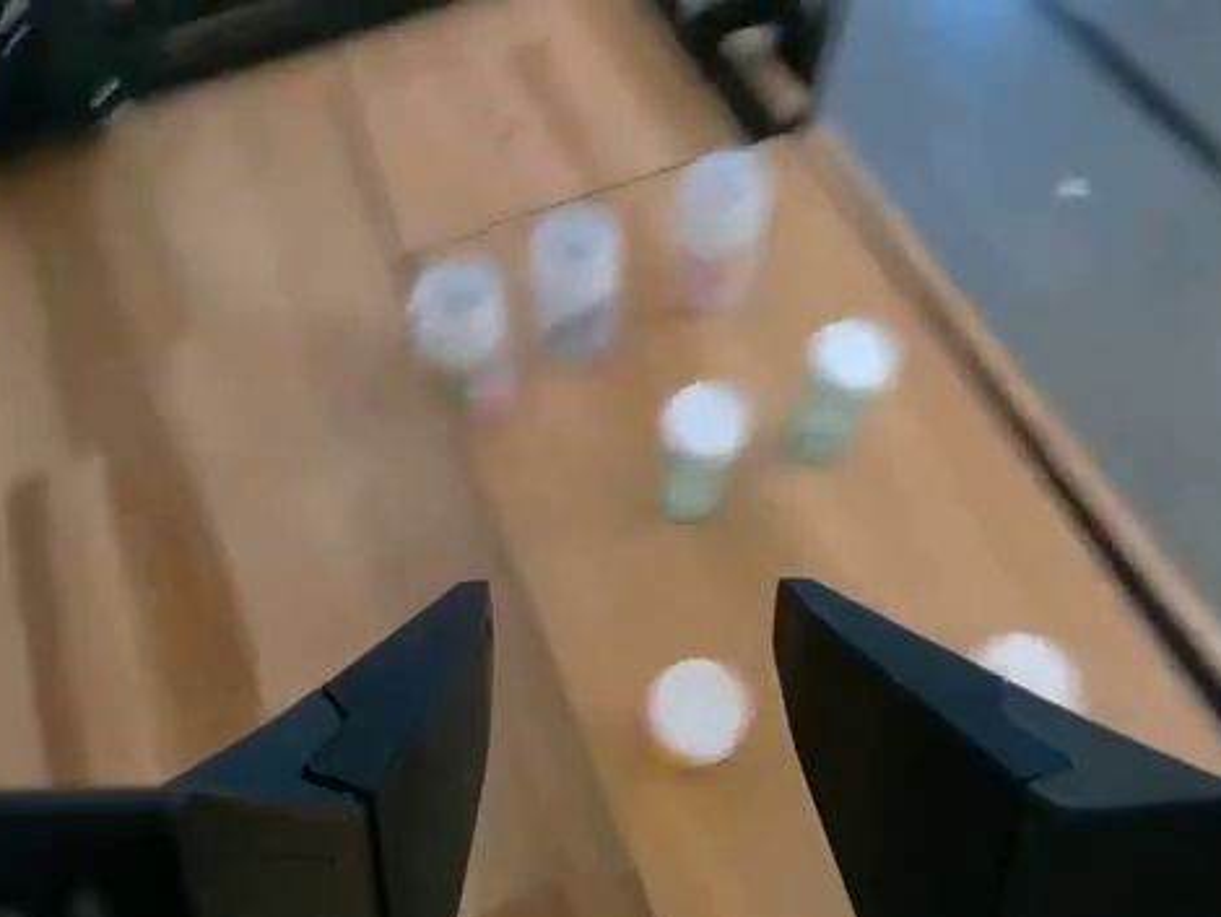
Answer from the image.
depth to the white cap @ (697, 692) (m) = 0.231
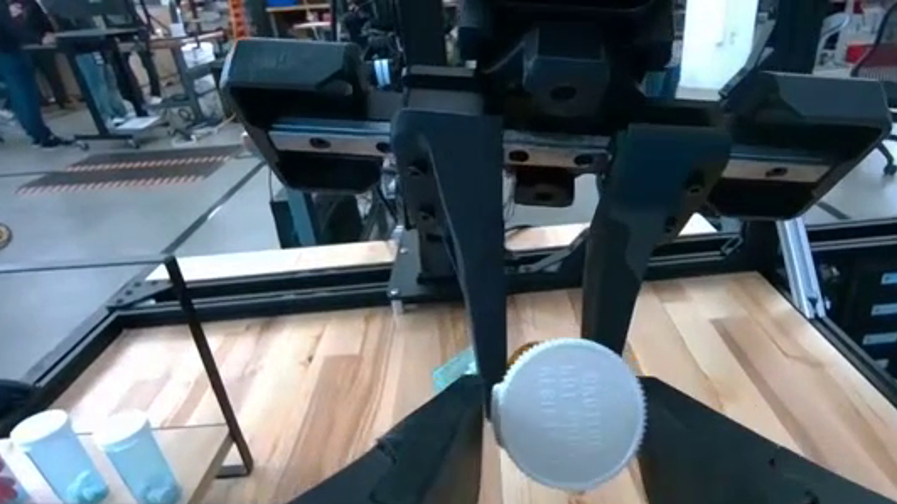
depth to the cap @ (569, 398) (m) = 0.096
